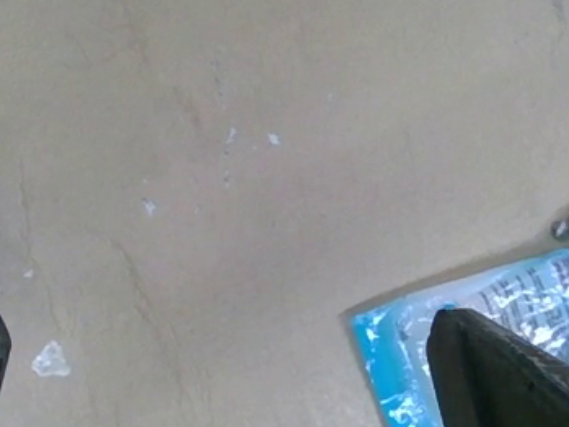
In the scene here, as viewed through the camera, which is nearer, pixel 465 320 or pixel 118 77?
pixel 465 320

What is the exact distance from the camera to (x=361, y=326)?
0.350 m

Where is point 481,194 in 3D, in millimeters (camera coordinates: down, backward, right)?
(-10, -380, 106)

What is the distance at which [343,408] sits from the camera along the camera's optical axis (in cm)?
35.2

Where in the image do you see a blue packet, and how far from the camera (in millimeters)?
(545,308), 362 millimeters

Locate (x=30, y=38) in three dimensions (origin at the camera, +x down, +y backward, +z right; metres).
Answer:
(-0.084, -0.332, -0.122)

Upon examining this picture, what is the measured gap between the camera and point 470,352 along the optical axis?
0.138 meters

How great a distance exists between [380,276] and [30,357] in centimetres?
17.5

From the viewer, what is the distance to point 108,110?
0.338 metres

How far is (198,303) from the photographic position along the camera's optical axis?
340 mm

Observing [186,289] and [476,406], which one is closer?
[476,406]

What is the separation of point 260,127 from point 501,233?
14.3 cm

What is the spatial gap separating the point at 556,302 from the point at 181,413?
0.197m

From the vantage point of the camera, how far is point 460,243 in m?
0.375

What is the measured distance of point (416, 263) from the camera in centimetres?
36.8

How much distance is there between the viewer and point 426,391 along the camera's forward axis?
35.4cm

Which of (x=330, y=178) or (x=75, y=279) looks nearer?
(x=75, y=279)

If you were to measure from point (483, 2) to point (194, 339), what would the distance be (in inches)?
9.52
